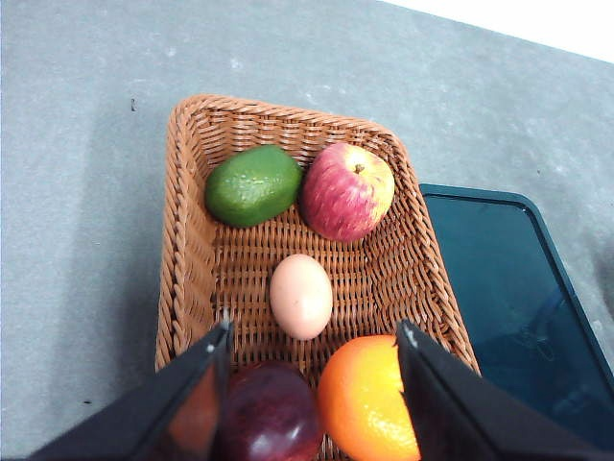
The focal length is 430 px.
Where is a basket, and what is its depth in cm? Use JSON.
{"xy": [389, 278], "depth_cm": 34.9}
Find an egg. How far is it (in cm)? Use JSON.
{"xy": [301, 290], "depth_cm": 29.3}
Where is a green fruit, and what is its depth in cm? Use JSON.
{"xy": [254, 186], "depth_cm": 30.8}
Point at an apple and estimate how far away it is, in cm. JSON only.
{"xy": [348, 187], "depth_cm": 31.7}
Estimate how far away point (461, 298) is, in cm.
39.1
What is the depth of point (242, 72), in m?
0.46
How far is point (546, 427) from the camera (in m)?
0.07
